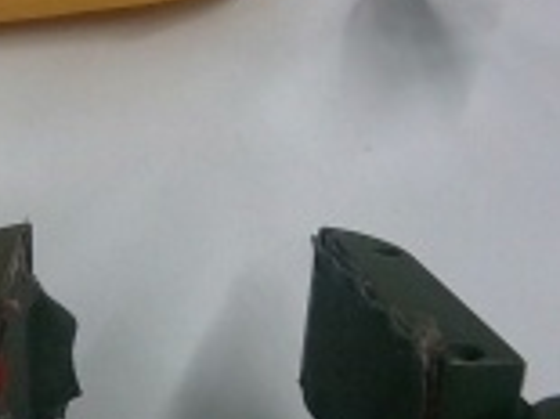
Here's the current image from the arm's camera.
The distance between the lens and the spot at x=1, y=81 is 14.8 cm.
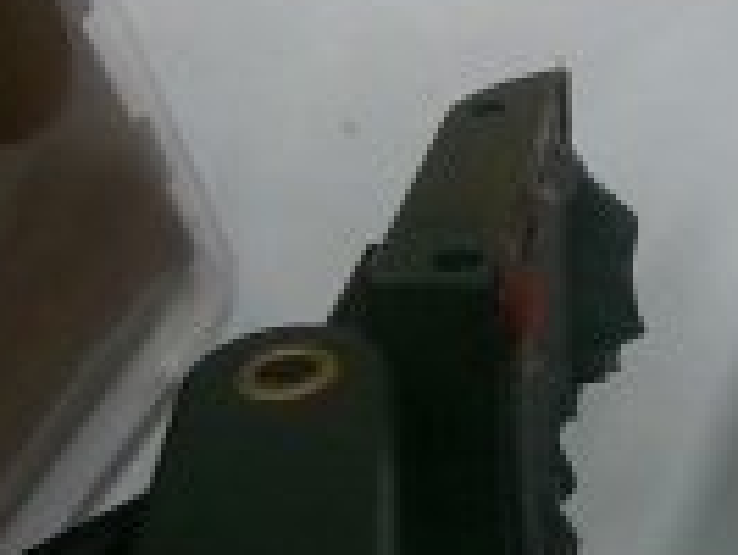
The distance between the lens and the spot at x=141, y=330 is 11.6 cm.
